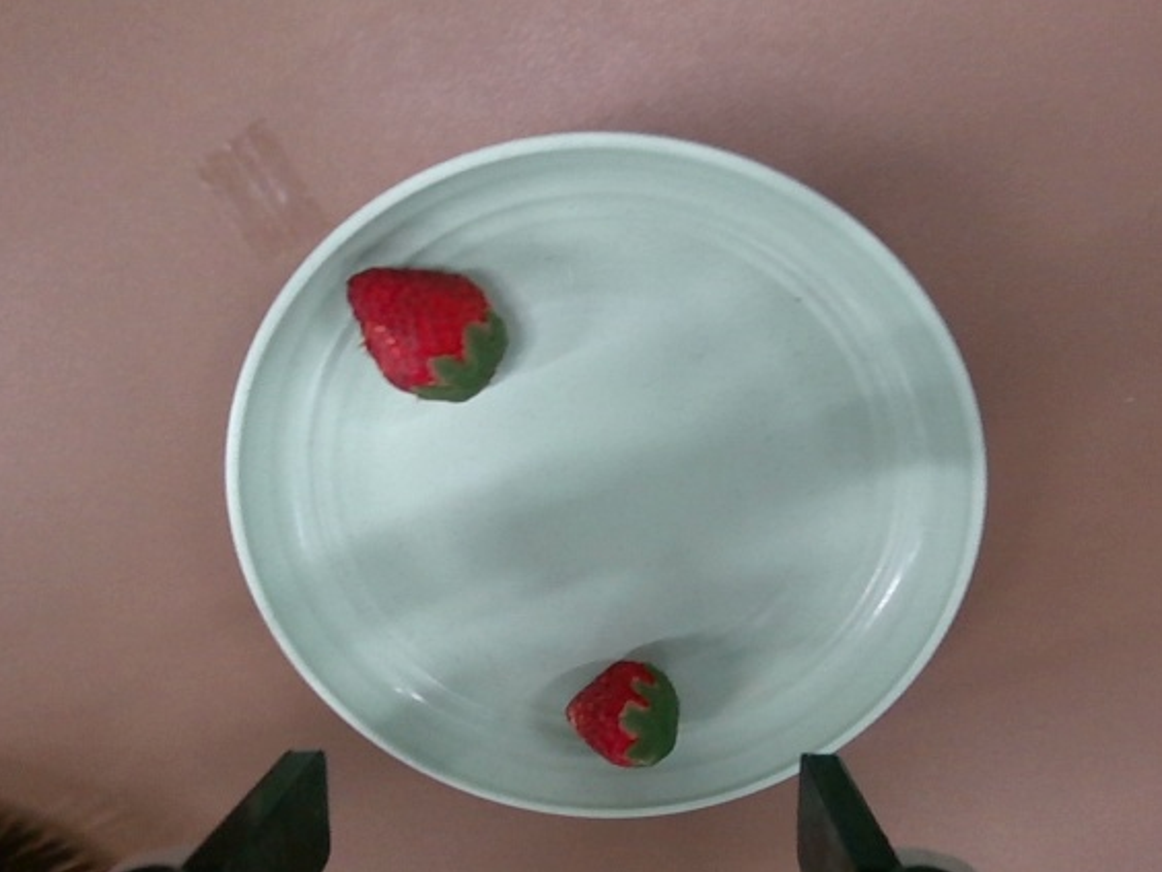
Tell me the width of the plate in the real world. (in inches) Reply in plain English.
For the plate, the width is 7.6 inches.
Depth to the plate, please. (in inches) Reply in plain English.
The camera is separated from the plate by 8.5 inches.
